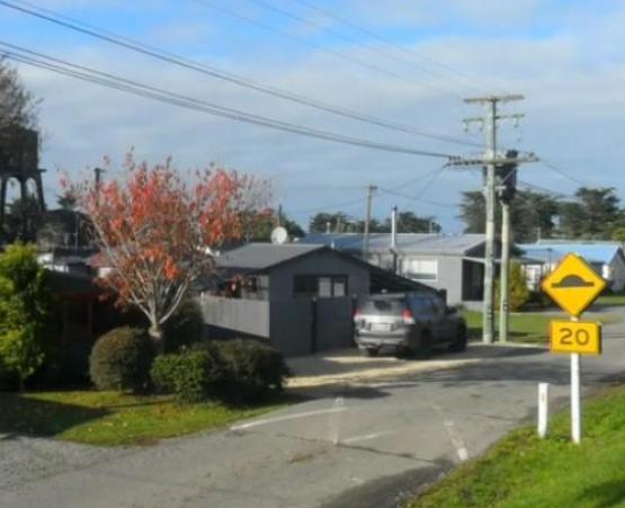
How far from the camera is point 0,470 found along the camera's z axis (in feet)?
38.4

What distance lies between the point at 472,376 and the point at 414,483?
10944 mm

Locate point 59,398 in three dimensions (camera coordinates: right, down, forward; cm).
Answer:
(-422, 240, 1777)

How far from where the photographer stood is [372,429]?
1471 cm

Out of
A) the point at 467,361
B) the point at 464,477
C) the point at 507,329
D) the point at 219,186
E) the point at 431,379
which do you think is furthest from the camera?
the point at 507,329

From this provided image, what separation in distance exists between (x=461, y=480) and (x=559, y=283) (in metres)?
3.42

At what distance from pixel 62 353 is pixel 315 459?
831 cm

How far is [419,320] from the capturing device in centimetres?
2711

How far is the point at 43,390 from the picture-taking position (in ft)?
62.3

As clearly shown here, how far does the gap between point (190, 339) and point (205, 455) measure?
8438mm

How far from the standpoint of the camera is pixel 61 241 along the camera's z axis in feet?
129

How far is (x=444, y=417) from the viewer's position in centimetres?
1609

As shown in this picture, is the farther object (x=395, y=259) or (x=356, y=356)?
(x=395, y=259)

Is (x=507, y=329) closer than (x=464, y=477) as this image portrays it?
No

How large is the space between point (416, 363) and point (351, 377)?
4.18m

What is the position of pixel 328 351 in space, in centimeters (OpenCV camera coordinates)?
(42, 260, 2830)

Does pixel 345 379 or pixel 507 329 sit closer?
pixel 345 379

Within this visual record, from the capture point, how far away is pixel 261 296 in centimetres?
2943

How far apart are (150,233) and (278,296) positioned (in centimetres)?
1205

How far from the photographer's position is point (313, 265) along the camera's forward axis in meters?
31.1

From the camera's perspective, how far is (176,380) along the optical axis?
663 inches

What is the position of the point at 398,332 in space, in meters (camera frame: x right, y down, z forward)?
(2.14, 1.97, 26.63)

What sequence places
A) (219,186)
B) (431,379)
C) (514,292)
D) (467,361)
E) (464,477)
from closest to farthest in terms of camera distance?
(464,477) → (219,186) → (431,379) → (467,361) → (514,292)
